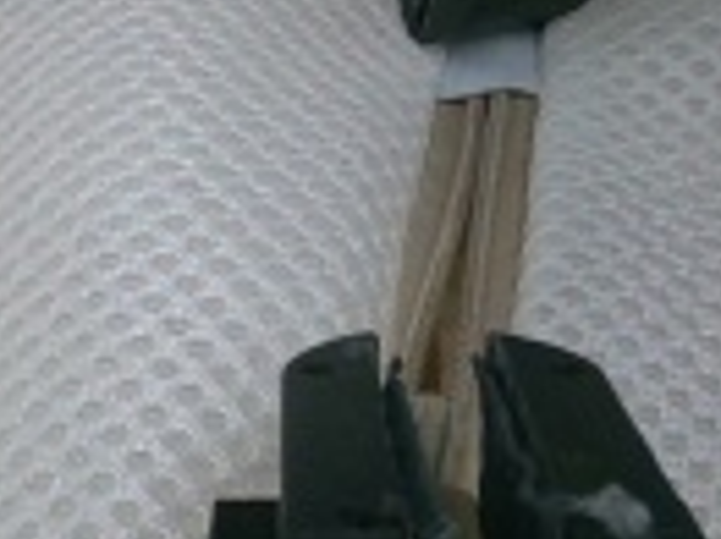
depth of pixel (553, 316) - 5.2 inches
measured distance pixel (140, 442) to pixel (668, 283) - 2.5 inches
viewer distance to pixel (668, 283) - 5.5 inches
pixel (553, 316) distance from pixel (239, 211) - 1.6 inches
depth reading for pixel (569, 156) - 5.8 inches
